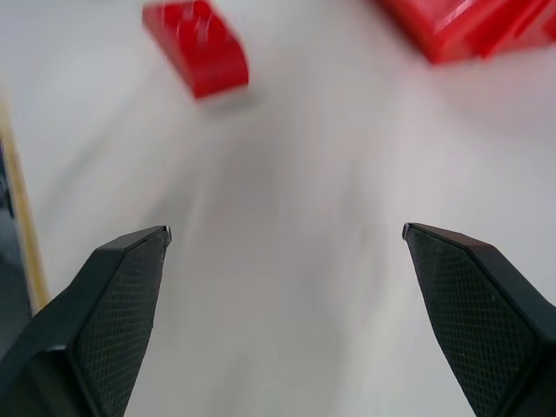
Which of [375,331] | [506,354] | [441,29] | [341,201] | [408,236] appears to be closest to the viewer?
[506,354]

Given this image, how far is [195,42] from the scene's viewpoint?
167 millimetres

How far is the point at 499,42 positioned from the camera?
0.204 metres

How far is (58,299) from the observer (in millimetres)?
61

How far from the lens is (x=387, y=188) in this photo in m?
0.166

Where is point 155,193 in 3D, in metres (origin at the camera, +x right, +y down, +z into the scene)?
(-0.049, -0.006, 0.144)

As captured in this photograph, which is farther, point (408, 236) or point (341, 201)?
point (341, 201)

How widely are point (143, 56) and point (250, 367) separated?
0.530ft

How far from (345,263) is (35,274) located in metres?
0.116

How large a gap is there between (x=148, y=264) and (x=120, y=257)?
0.015m

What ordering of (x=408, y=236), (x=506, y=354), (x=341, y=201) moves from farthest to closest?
(x=341, y=201) → (x=408, y=236) → (x=506, y=354)

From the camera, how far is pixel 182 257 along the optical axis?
12.8 cm

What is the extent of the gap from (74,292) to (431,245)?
3.22 inches

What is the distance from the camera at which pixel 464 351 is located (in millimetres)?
73

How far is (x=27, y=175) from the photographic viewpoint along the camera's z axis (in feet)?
0.453

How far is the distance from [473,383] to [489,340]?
0.037 ft

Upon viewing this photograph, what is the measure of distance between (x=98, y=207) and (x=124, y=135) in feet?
0.122

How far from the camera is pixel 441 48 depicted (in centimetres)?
19.4

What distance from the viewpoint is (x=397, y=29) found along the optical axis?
23.6 cm

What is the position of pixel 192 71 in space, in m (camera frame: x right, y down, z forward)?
(-0.039, -0.065, 0.164)

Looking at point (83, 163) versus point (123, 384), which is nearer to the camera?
point (123, 384)

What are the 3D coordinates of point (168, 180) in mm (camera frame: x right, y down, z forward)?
(-45, -12, 148)
